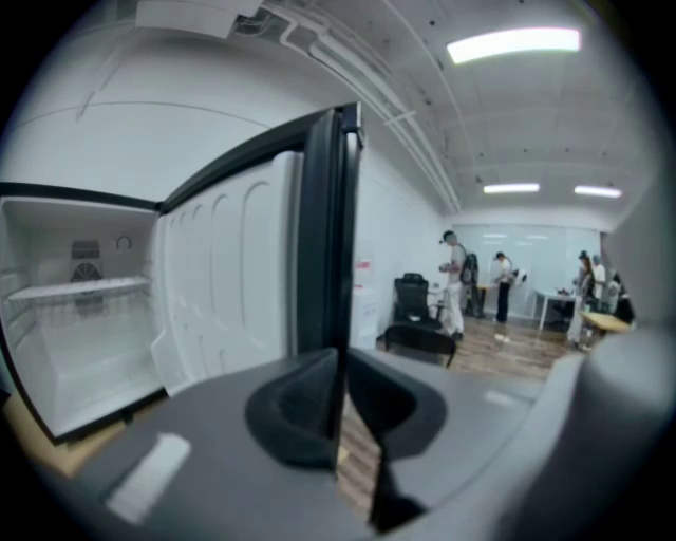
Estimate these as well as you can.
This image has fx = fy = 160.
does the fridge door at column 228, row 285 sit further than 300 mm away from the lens Nope.
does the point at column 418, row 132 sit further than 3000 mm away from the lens Nope.
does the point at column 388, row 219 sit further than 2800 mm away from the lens Nope.
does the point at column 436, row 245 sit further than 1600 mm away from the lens Yep.
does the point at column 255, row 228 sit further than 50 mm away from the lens Yep.
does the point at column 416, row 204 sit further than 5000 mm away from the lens Nope.
